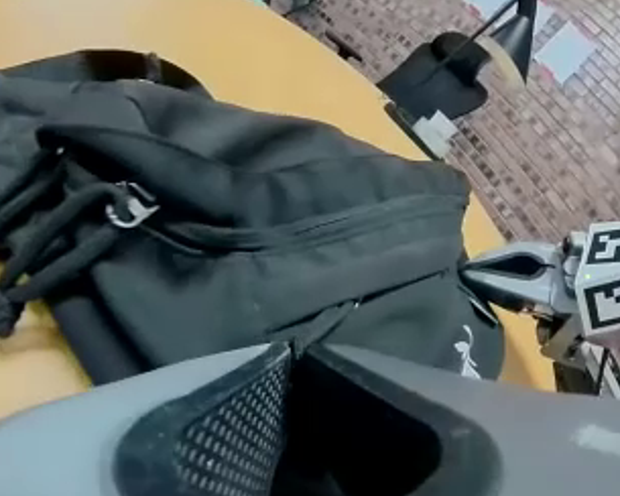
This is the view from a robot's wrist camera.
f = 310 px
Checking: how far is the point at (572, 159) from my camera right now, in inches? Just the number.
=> 50.0
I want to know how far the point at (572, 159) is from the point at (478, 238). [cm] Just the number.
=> 133.2
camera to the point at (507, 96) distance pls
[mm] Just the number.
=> 1396
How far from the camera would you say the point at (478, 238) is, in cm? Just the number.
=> 52.9
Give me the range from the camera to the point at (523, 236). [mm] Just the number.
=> 1502
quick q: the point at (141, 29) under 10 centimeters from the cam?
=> No.
